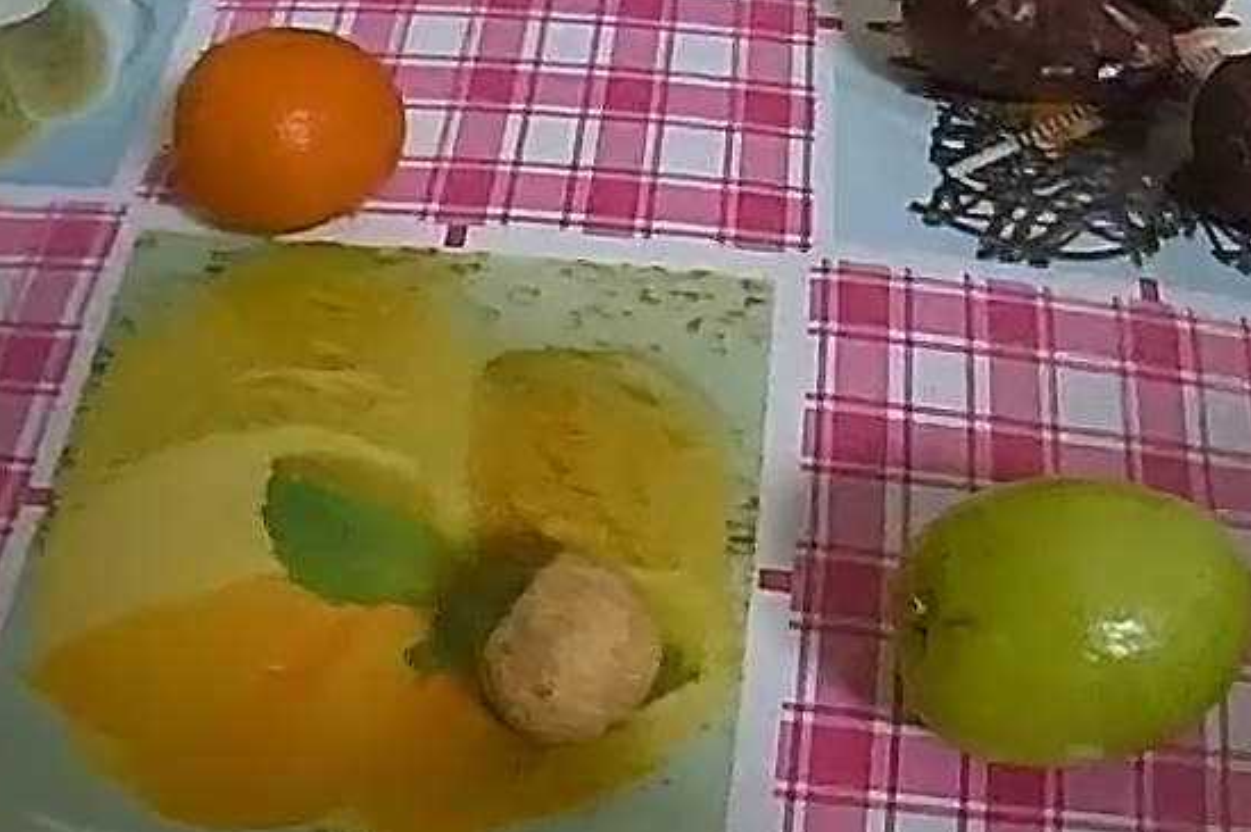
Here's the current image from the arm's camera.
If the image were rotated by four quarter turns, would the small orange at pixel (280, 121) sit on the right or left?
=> left
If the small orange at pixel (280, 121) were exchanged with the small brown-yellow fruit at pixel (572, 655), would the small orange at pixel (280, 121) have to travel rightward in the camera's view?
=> yes
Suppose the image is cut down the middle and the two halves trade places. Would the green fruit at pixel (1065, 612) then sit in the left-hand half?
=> yes
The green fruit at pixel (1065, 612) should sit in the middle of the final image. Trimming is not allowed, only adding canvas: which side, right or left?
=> right
